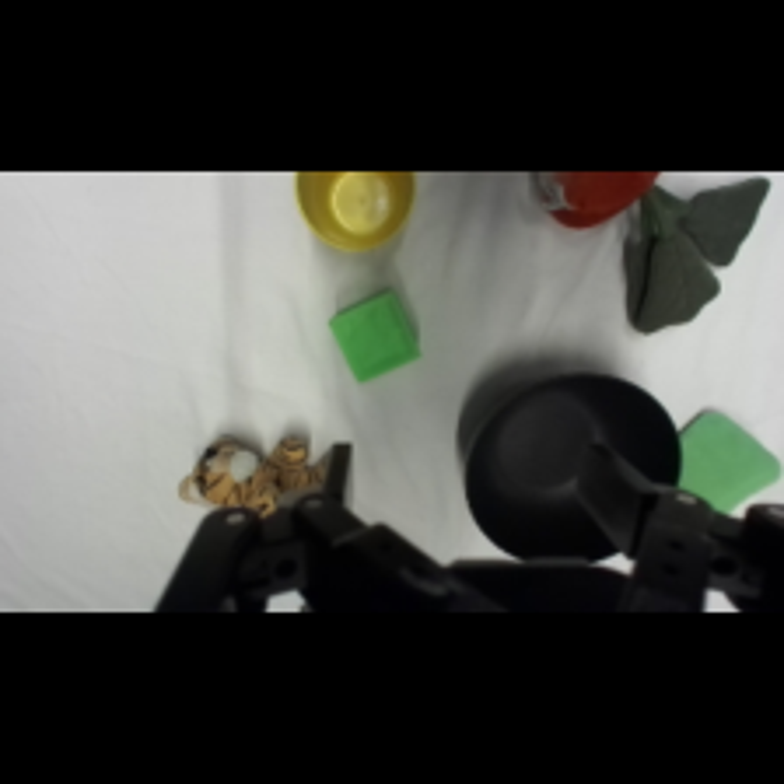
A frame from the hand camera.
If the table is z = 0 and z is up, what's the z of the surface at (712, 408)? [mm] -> 0 millimeters.
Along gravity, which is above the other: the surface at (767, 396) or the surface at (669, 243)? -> The surface at (669, 243).
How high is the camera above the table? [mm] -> 378 millimeters.
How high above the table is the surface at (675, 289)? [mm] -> 37 millimeters.
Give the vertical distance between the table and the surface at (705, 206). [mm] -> 35 millimeters.
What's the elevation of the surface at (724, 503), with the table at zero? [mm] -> 44 millimeters.
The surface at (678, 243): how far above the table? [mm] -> 43 millimeters.
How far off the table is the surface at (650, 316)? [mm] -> 27 millimeters.
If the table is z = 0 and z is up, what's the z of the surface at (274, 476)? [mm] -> 34 millimeters.
